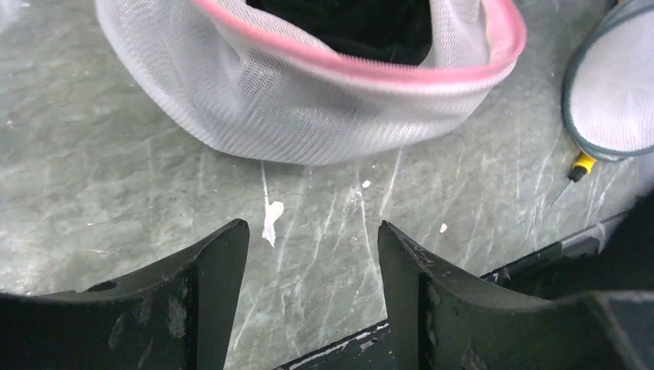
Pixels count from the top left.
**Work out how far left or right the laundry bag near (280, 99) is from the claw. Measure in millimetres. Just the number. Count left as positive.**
15

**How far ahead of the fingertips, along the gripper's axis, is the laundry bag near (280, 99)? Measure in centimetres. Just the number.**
4.2

